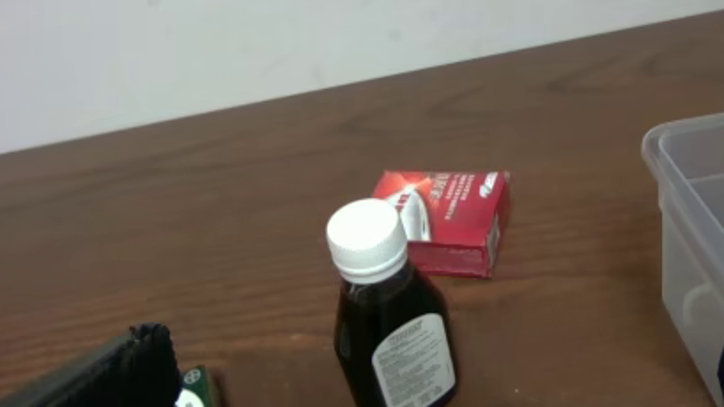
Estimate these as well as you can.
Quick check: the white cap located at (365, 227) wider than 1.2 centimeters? Yes
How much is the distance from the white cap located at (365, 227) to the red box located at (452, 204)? 134 millimeters
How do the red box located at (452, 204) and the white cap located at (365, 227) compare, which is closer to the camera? The white cap
